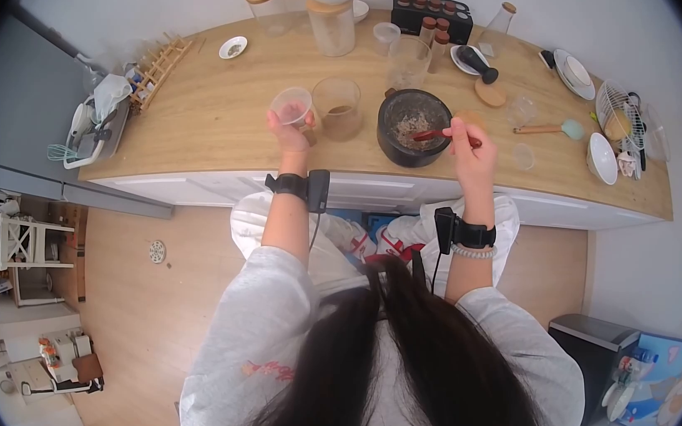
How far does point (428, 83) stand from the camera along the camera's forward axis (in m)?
0.515

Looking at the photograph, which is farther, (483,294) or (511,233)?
(511,233)

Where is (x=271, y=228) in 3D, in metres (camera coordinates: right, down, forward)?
(-0.109, 0.024, 0.389)

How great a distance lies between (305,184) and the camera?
0.417 m

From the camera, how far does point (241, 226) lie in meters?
0.565

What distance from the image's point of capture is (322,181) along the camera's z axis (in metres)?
0.418

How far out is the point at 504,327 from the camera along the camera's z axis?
0.812 feet

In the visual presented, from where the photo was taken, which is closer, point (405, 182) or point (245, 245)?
point (245, 245)

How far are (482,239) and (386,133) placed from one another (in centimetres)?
23.1

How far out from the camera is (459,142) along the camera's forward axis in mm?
302

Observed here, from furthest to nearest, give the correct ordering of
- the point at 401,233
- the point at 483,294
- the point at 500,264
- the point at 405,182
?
1. the point at 401,233
2. the point at 405,182
3. the point at 500,264
4. the point at 483,294

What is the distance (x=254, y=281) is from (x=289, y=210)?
12.5 cm

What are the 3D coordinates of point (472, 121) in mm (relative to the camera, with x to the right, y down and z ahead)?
(289, -204, 489)

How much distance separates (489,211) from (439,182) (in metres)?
0.311

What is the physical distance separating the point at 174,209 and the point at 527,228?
2.096m

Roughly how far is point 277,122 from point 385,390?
384 millimetres

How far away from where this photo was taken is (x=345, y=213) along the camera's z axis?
41.51 inches

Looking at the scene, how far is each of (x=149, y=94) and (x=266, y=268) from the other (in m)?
0.728

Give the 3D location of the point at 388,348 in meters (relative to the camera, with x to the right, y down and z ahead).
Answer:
(0.055, 0.156, 0.262)

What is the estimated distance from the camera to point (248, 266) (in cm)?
35.0

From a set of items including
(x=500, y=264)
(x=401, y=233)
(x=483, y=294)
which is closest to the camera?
(x=483, y=294)

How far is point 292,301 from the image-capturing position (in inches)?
12.62

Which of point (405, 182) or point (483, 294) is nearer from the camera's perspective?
point (483, 294)
